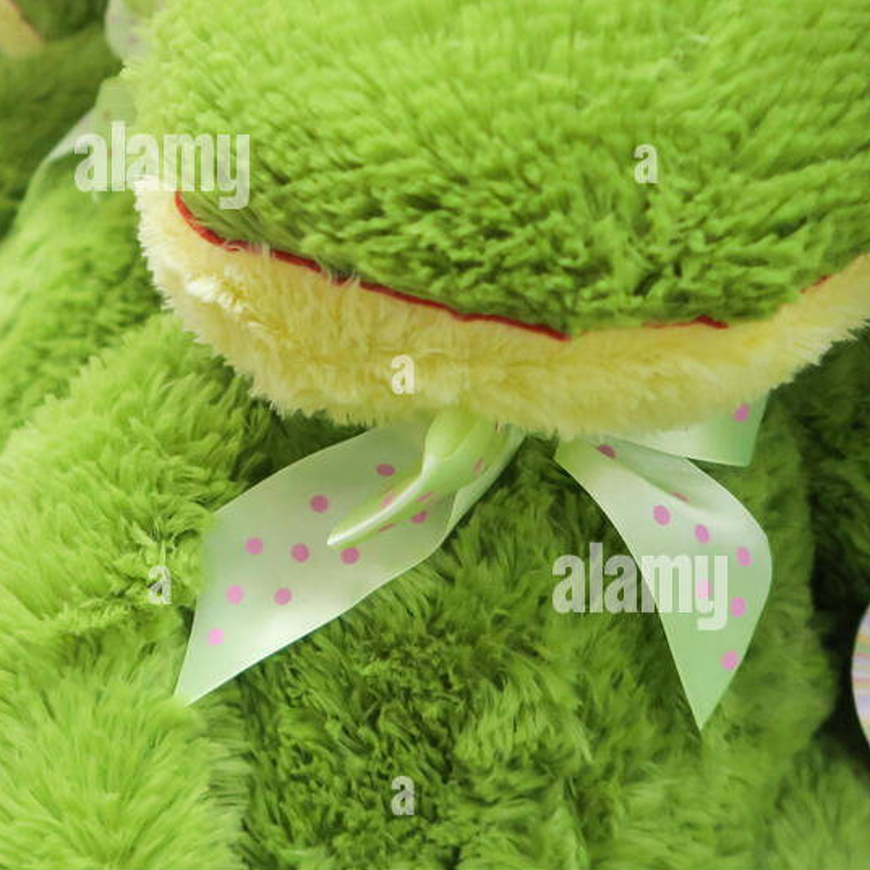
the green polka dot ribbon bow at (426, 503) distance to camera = 0.508 m
